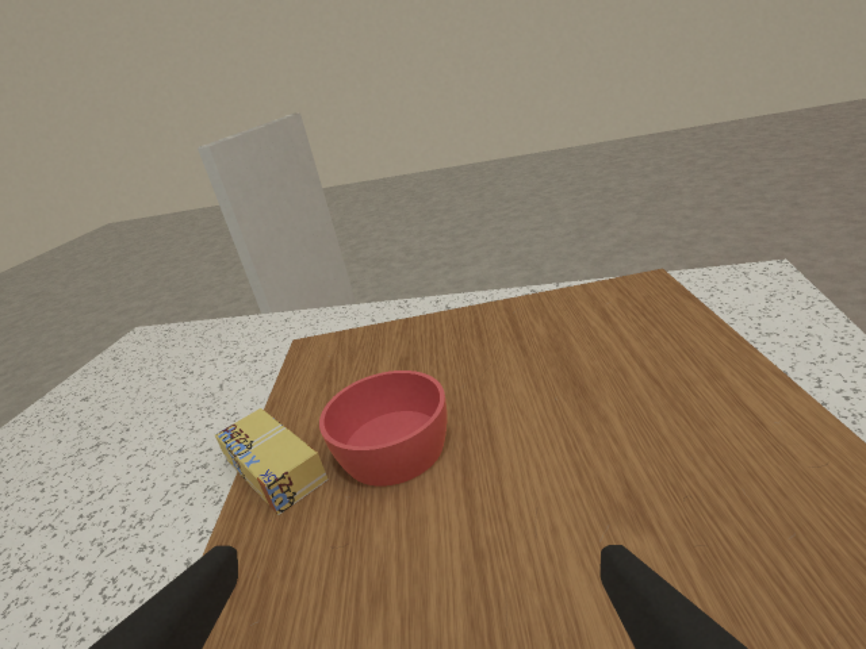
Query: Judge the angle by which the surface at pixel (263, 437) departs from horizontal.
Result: 0 deg
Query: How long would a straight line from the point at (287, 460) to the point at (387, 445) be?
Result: 6.6 centimeters
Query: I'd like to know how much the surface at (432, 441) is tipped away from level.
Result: 80 deg
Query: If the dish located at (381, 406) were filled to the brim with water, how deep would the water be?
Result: 2.8 centimeters
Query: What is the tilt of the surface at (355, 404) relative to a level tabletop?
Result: 81 deg
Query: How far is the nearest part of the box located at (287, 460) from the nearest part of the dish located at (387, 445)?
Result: 0.7 centimeters
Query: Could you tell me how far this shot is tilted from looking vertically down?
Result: 63 deg
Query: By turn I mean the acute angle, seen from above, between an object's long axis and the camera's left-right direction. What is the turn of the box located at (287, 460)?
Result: 48 deg
